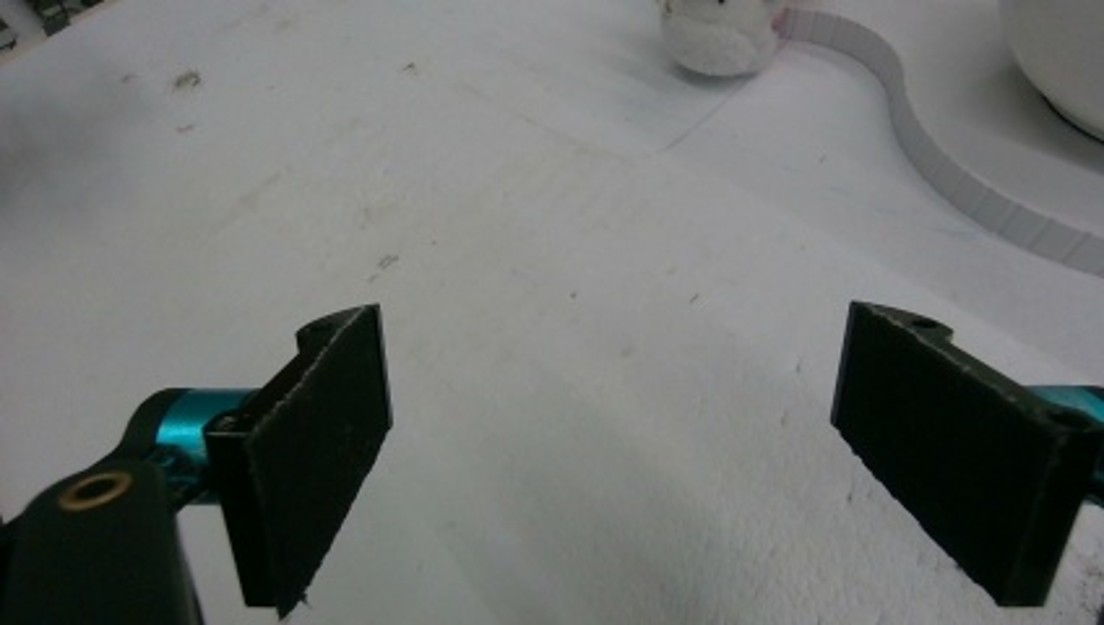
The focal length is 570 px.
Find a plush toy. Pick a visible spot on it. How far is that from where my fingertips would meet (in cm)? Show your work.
Where the fingertips would meet: pixel (595, 355), depth ≈ 11.2 cm
Plush toy: pixel (719, 32), depth ≈ 23.9 cm
Ahead = object depth − fingertip depth = 23.9 − 11.2 = 12.7 cm
Right of the fingertips ≈ 6.3 cm
Down from the fingertips ≈ -12.8 cm
Total distance = √(ahead² + right² + down²) = √(12.7² + 6.3² + (-12.8)²) = 19.1 cm
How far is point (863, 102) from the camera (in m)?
0.25
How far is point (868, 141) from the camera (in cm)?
23.2
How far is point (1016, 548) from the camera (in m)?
0.07
